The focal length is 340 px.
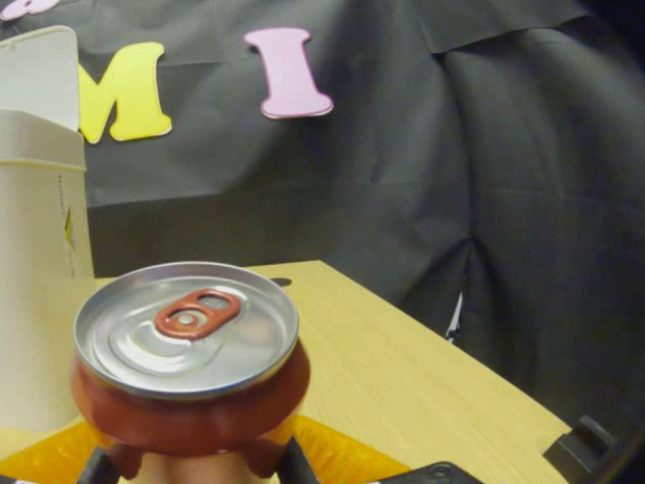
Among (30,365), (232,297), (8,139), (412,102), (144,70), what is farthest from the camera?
(412,102)

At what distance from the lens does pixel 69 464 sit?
0.059 metres

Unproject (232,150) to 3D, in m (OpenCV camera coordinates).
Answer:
(-0.186, -0.233, 0.685)

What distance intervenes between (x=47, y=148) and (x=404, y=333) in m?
0.435

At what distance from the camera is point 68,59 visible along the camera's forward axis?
0.252 m

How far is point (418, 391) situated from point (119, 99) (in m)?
0.833

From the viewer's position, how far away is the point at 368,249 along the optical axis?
799mm

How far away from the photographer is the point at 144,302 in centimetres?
8.2

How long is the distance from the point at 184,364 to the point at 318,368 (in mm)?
275

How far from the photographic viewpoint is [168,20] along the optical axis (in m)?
0.607

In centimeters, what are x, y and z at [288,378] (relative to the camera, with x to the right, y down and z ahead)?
(-0.7, 4.0, 8.0)

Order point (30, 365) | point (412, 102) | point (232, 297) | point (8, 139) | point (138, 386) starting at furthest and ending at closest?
point (412, 102)
point (30, 365)
point (8, 139)
point (232, 297)
point (138, 386)

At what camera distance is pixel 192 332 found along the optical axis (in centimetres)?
7.4

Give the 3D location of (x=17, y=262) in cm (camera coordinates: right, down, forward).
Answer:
(-19.5, 1.1, 14.6)

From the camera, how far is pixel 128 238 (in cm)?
65.6

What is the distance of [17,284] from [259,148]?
24.28 inches

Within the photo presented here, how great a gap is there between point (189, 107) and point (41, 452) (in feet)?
2.489

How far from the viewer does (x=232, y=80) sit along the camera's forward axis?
26.16 inches

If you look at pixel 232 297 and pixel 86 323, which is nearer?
pixel 86 323

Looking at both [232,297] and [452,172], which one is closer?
[232,297]

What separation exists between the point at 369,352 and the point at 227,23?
2.809 feet

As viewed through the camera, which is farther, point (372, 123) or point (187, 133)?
point (372, 123)

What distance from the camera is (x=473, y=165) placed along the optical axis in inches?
30.86
